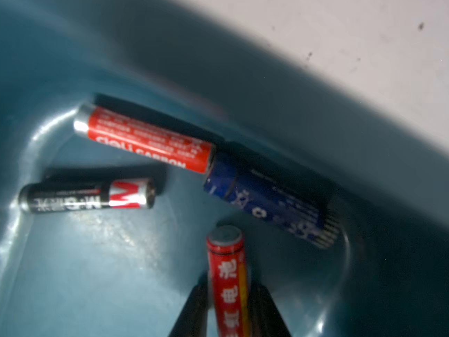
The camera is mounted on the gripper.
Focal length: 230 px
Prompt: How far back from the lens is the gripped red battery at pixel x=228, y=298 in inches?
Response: 3.3 inches

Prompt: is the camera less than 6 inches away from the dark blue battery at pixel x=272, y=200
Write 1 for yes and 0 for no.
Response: 1

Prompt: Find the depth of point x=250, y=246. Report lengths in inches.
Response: 3.5 inches

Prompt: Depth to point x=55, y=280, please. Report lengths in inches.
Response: 3.5 inches

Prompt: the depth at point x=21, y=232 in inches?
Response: 3.3 inches

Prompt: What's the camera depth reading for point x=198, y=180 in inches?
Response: 3.2 inches

